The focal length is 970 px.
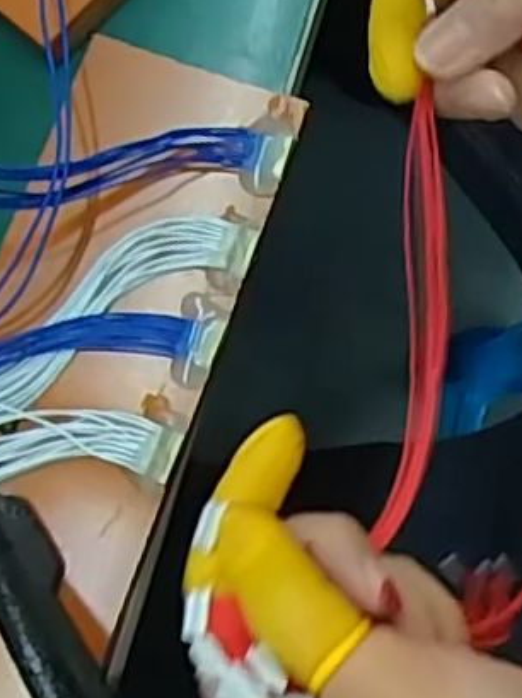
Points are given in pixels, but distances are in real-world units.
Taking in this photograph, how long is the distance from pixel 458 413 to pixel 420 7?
633 millimetres

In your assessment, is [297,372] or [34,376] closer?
[34,376]

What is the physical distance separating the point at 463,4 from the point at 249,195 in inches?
3.42

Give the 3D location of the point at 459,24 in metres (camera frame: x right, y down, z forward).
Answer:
(0.059, -0.097, 0.279)

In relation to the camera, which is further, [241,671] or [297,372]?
[297,372]

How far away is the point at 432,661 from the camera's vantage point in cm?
24.0

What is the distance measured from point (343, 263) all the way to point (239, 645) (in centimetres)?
62.6

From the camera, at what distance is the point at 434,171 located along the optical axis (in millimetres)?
298

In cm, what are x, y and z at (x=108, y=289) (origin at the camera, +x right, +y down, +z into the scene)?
(-4.5, -1.8, 29.5)

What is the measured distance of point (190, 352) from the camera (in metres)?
0.29

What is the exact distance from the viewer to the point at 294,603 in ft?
0.80

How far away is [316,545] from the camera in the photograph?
0.27 metres

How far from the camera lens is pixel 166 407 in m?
0.29

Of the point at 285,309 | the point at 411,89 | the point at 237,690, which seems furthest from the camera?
the point at 285,309

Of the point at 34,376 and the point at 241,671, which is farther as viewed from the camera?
the point at 34,376

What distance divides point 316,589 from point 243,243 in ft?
0.34

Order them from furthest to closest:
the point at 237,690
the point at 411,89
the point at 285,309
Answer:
the point at 285,309
the point at 411,89
the point at 237,690

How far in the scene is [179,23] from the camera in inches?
12.59

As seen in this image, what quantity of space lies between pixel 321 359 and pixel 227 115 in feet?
1.90

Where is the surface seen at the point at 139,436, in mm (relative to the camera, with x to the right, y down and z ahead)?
(-35, 24, 287)

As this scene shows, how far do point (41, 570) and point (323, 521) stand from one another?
0.08 meters

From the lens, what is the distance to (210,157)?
29.9 centimetres

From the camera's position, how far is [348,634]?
24.1 centimetres
